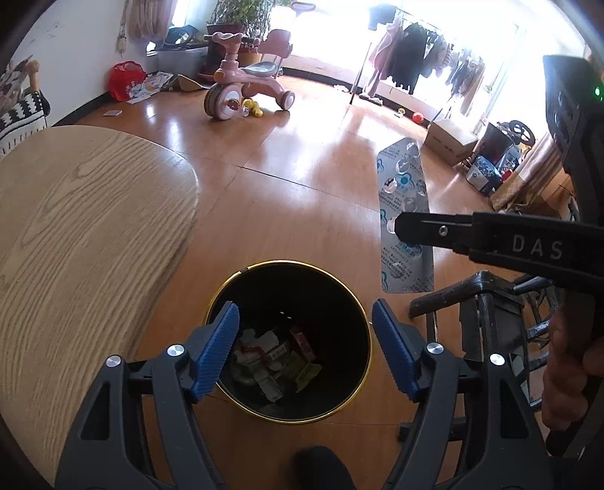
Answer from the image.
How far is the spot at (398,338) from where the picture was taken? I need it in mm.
82 millimeters
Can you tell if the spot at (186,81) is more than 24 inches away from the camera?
yep
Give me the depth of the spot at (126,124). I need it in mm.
974 millimeters
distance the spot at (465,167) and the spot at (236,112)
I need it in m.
2.247 meters
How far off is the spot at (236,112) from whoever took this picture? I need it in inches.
47.3 inches
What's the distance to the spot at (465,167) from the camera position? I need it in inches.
75.4 inches
